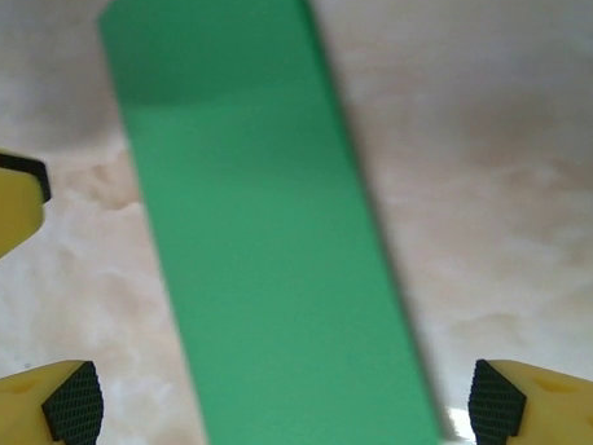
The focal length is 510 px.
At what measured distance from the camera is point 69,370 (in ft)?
0.279

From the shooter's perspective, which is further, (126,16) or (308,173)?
(126,16)

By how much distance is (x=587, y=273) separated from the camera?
13.3 cm

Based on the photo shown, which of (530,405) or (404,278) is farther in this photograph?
(404,278)

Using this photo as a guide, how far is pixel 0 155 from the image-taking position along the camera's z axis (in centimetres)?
16.7

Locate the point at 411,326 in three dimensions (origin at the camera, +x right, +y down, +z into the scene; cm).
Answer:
(3.5, 3.2, 15.9)

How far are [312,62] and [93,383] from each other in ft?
0.382

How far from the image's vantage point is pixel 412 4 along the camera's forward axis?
147 millimetres

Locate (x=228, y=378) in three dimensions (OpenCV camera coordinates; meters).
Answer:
(-0.026, 0.059, 0.196)

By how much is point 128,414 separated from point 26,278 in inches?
3.62

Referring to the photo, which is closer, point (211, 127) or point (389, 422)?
point (389, 422)

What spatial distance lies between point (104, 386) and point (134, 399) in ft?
0.065

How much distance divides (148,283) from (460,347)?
12.8cm

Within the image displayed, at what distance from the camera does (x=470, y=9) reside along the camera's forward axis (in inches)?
5.48

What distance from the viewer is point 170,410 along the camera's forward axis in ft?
0.714

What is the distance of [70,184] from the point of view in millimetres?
236

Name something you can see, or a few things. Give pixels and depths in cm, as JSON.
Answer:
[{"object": "paper", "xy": [259, 252], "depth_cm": 17.9}]

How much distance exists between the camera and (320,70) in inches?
6.43
